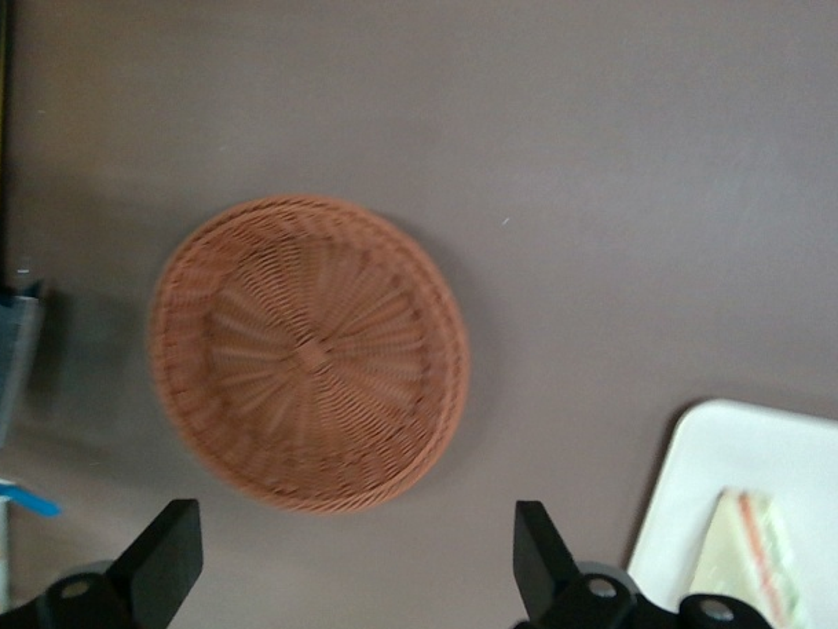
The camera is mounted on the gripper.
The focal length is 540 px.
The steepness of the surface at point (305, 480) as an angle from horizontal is 50 deg.
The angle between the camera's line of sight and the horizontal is 77 deg.
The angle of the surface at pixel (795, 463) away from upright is 89 deg.
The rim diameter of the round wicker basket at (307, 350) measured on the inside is 27.2 centimeters.
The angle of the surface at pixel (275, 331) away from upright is 89 deg.
